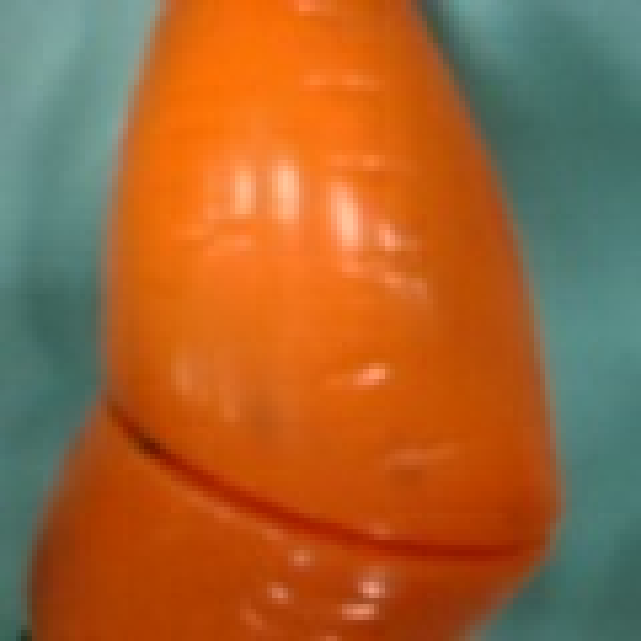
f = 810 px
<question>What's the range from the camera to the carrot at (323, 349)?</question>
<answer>4.9 centimeters</answer>
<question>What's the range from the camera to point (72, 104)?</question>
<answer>7.5 centimeters</answer>
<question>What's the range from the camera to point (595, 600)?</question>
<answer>9.1 centimeters</answer>
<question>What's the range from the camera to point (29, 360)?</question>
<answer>8.3 centimeters</answer>
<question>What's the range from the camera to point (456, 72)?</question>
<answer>7.9 centimeters</answer>
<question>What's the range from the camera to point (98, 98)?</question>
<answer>7.5 centimeters</answer>
